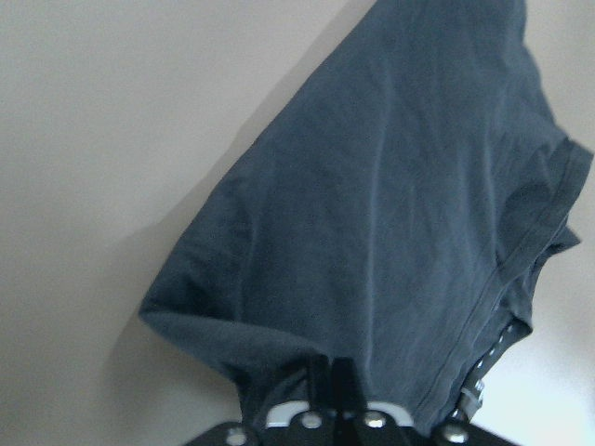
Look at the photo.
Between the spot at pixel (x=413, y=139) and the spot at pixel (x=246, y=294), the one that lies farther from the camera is the spot at pixel (x=413, y=139).
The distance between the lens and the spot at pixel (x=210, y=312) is 0.233 m.
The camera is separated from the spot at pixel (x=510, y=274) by 0.365 m.
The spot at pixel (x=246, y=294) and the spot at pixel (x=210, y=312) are 0.022 m apart.
